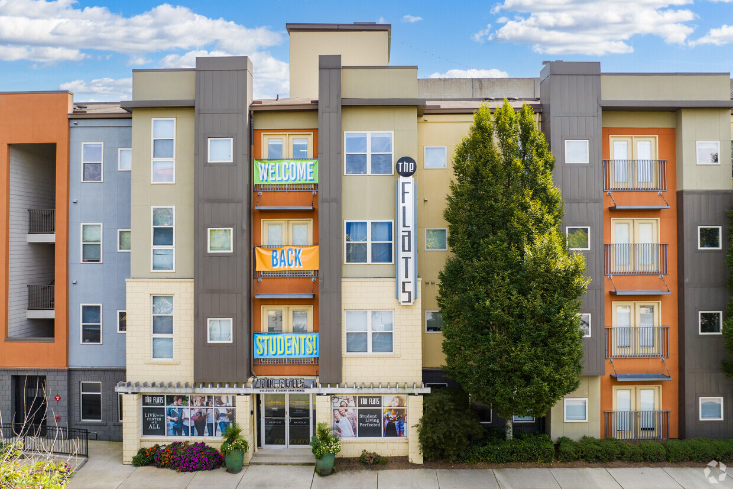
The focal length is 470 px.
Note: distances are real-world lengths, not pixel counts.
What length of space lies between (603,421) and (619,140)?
10.2 metres

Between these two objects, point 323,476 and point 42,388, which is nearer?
point 323,476

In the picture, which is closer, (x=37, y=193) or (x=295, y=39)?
(x=37, y=193)

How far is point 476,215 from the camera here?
50.5ft

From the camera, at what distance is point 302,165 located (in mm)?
16312

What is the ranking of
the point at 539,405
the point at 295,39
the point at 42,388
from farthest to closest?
the point at 295,39, the point at 42,388, the point at 539,405

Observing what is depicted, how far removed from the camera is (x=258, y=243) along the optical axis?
16812 millimetres

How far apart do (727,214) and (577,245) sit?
213 inches

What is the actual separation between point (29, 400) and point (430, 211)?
16.8m

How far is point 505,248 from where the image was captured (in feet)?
49.0

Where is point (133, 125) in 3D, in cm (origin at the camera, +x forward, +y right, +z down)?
(1650, -811, -413)

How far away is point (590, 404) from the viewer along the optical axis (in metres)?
16.8

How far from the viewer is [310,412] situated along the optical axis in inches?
667

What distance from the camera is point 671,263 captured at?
17156mm

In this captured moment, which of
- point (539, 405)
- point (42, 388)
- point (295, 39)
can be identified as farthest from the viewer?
point (295, 39)

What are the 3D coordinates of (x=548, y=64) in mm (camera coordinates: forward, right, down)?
(16750, 6439, -6345)

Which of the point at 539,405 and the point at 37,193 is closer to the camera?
the point at 539,405

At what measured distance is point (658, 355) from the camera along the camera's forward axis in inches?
668

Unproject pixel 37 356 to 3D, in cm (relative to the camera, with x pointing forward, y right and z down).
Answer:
(1792, -1243, 422)

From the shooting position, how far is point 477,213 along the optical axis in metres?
15.4

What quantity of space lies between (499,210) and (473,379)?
5439 mm

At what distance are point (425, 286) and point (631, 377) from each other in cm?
783

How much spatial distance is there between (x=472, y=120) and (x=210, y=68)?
9.48 metres
